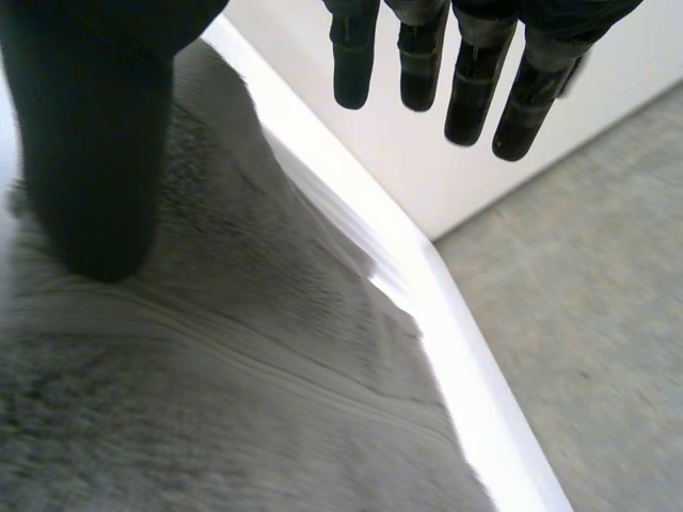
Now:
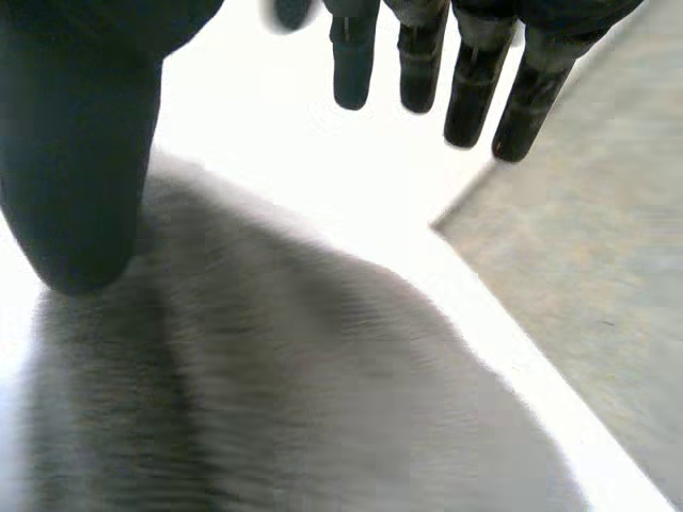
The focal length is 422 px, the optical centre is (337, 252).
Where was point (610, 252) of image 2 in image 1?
[604, 304]
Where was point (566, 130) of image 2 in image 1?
[588, 176]
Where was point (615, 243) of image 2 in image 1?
[611, 297]
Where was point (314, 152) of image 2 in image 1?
[334, 128]
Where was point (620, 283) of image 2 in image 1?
[607, 337]
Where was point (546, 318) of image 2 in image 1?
[524, 356]
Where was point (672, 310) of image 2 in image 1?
[653, 376]
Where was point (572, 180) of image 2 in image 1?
[583, 226]
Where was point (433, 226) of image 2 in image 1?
[431, 240]
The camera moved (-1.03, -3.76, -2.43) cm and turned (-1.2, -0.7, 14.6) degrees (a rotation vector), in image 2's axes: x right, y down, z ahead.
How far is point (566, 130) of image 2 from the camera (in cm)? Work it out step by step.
Same point in image 1: (588, 176)
Lens distortion: small
Corrected for the turn = (588, 176) rotated by (1.2, 0.7, -14.6) degrees = (568, 104)
Disparity in y = 104 - 130 = -26 px
Pixels from centre = 104 - 252 = -148 px
Depth = (focal length · move down - pixels from centre · move ahead) / disparity = (422 · (-3.76) - (-148) · (-2.43)) / (-26) = (-1586.72 - 359.64) / (-26) = -1946.36 / (-26) = 74.9 cm
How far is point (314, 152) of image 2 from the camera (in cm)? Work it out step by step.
Same point in image 1: (334, 128)
Lens distortion: small
Corrected for the turn = (334, 128) rotated by (1.2, 0.7, -14.6) degrees = (307, 123)
Disparity in y = 123 - 152 = -29 px
Pixels from centre = 123 - 252 = -129 px
Depth = (focal length · move down - pixels from centre · move ahead) / disparity = (422 · (-3.76) - (-129) · (-2.43)) / (-29) = (-1586.72 - 313.47) / (-29) = -1900.19 / (-29) = 65.5 cm
